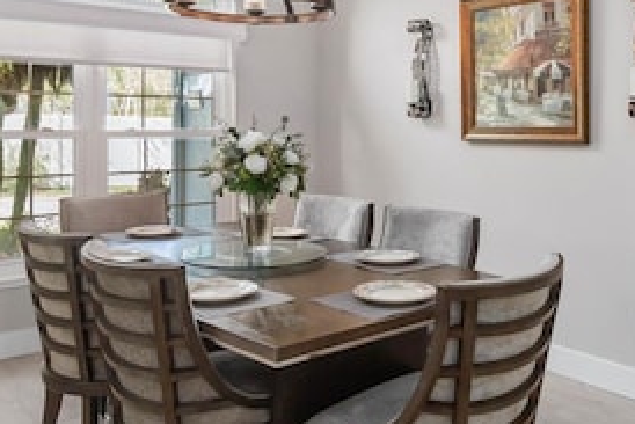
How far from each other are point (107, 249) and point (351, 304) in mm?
1248

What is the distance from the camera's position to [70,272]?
2537mm

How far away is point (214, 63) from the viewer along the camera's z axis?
486 cm

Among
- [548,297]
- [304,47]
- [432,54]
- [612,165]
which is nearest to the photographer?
[548,297]

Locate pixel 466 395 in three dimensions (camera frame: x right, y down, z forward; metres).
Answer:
(0.38, 0.45, 1.77)

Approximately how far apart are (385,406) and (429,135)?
2551 millimetres

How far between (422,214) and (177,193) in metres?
2.24

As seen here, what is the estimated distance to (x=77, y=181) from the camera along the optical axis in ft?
14.8

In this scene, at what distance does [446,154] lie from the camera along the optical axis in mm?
4293

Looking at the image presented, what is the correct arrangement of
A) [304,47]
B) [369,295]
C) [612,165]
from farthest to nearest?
[304,47] > [612,165] > [369,295]

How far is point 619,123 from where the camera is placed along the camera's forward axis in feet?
10.8

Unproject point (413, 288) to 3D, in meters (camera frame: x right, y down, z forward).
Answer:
(0.33, 0.25, 2.36)

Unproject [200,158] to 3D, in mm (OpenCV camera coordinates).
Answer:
(-775, -378, 4928)

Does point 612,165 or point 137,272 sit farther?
point 612,165

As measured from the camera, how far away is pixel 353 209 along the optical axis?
3509 mm

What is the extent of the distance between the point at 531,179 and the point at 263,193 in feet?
5.53

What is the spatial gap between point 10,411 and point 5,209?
1296mm

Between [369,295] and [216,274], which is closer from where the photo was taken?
[369,295]

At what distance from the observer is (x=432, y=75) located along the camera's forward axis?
4.33 meters

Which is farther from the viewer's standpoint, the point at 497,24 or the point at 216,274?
the point at 497,24

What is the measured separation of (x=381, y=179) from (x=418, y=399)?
10.2ft

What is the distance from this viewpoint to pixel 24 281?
14.2 ft

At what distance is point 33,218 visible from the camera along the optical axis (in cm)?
440
